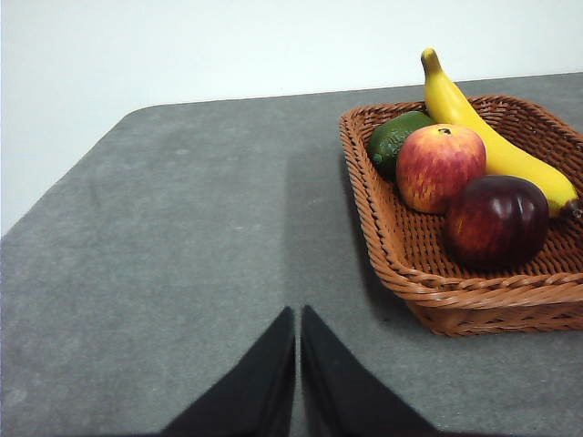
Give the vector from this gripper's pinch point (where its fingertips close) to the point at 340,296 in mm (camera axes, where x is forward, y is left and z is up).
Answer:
(169, -28, -25)

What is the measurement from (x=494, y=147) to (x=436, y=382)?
0.716 feet

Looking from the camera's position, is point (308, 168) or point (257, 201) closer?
point (257, 201)

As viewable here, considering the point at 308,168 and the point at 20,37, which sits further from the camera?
the point at 20,37

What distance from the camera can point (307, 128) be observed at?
57.3 centimetres

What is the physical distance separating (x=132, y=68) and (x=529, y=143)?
1.942ft

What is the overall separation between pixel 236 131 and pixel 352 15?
26.6 cm

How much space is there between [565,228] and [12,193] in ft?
2.91

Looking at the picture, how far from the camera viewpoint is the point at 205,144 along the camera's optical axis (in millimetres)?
548

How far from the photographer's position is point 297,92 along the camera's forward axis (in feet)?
2.33

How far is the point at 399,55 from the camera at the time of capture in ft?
2.24

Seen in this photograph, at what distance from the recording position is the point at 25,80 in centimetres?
68.2

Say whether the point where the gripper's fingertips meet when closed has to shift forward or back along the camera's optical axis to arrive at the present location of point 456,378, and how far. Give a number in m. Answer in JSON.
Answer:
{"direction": "forward", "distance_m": 0.110}

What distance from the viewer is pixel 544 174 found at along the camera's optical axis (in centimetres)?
31.8

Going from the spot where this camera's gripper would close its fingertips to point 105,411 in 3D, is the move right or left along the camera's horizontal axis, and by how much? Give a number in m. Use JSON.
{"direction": "left", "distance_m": 0.108}

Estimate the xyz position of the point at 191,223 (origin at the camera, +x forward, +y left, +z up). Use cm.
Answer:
(38.6, 10.0, -0.4)

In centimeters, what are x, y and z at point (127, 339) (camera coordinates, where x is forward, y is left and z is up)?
(27.4, 11.3, -7.9)

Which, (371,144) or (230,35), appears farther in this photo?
(230,35)

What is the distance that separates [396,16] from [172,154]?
409 millimetres

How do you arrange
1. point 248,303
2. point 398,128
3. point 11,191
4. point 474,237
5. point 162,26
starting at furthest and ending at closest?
point 11,191 > point 162,26 > point 398,128 > point 248,303 > point 474,237

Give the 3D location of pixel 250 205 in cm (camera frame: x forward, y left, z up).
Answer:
(40.7, 4.7, 1.4)

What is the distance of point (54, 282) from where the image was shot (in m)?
0.33

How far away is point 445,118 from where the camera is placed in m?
0.39

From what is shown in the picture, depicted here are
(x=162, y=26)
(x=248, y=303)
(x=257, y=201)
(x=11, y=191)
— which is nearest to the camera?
(x=248, y=303)

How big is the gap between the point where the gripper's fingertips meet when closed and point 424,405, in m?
0.14

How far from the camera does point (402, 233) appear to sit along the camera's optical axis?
33.1cm

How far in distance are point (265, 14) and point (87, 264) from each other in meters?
0.48
